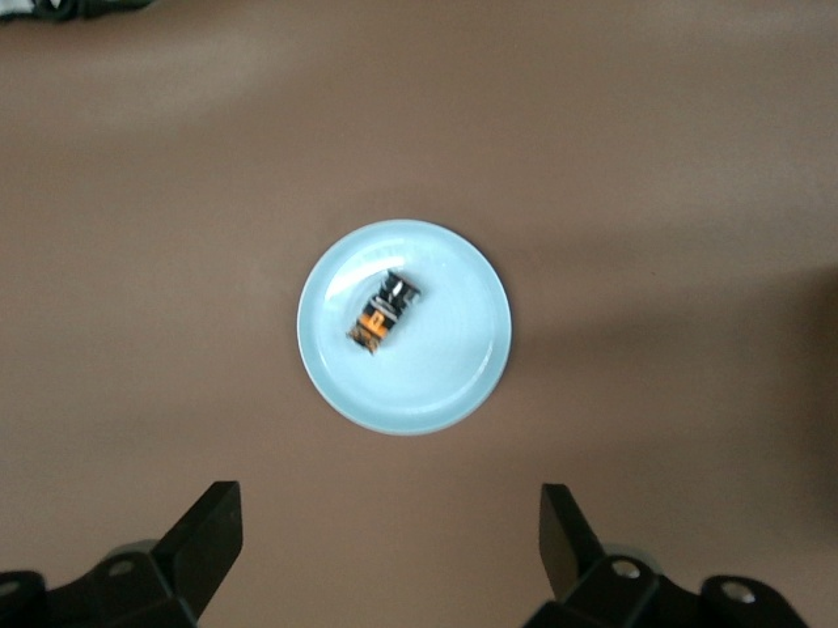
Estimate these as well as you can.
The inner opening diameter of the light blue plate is 0.175 metres.
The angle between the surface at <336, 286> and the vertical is 76°.
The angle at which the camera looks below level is 83°.
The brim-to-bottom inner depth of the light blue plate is 0.013 metres.
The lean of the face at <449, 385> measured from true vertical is 80°.
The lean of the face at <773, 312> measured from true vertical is 90°.
